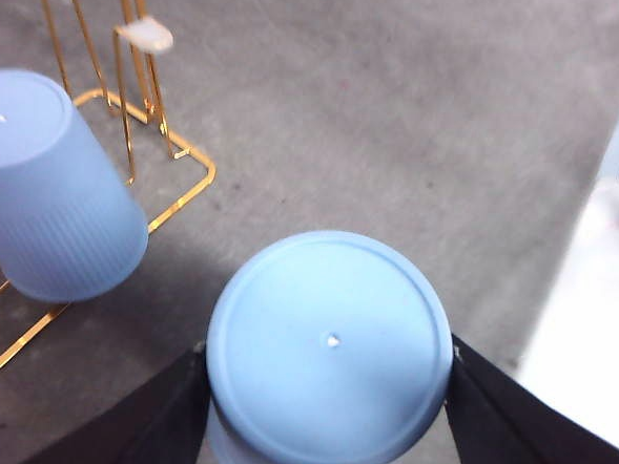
What distance separates the spot at (450, 351) from the camera in centimetres? Use a full sentence. The spot at (450, 351) appears at a camera distance of 11 cm.
Using depth, how far is the upside-down blue ribbed cup seen at (329, 342) from the spot at (128, 265) in centimetres? Use a full sentence. The estimated distance from the spot at (128, 265) to the upside-down blue ribbed cup seen at (329, 342) is 21 cm.
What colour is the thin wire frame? Gold
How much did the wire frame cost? The photo can't tell us what the wire frame cost.
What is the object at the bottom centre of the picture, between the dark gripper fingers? It looks like an upside-down cup.
What distance separates the spot at (111, 233) from the camera in centimetres? Use a full sentence. From the viewpoint of this photo, the spot at (111, 233) is 26 cm away.
